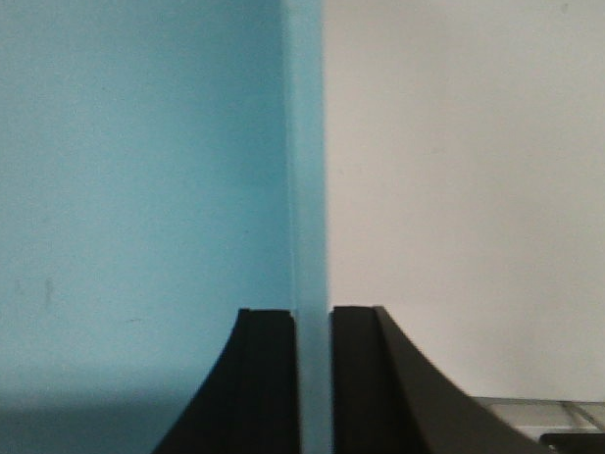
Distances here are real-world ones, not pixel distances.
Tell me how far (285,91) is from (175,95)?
0.05 metres

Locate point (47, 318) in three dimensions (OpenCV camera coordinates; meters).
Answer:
(-0.108, 0.039, 0.209)

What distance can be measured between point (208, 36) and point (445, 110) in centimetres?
15.4

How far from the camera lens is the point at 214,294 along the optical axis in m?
0.21

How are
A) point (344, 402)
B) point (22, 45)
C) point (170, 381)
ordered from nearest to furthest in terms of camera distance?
point (344, 402) < point (22, 45) < point (170, 381)

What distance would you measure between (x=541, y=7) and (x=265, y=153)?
19.0 centimetres

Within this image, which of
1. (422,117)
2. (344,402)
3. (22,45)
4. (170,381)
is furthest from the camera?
(422,117)

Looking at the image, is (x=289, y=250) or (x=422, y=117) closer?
(x=289, y=250)

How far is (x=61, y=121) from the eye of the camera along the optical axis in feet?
0.64

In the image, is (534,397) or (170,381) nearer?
(170,381)

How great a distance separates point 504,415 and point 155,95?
29.6cm

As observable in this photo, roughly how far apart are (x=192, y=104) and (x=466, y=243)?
19.2cm

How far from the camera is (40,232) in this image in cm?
20.1

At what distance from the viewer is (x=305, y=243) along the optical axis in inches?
4.84

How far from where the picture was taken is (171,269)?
0.21 metres

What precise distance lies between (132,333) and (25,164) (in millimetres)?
83

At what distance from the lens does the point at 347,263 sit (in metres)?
0.31

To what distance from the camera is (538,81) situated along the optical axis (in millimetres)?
284

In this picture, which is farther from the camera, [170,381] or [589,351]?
[589,351]

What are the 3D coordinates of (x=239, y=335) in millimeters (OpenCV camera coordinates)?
(-13, 22, 101)

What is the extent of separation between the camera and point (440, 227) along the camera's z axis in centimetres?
30.4

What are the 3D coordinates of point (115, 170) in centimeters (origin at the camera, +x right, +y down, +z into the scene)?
(-7.7, -2.4, 20.1)

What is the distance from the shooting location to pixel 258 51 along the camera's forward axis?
0.662ft
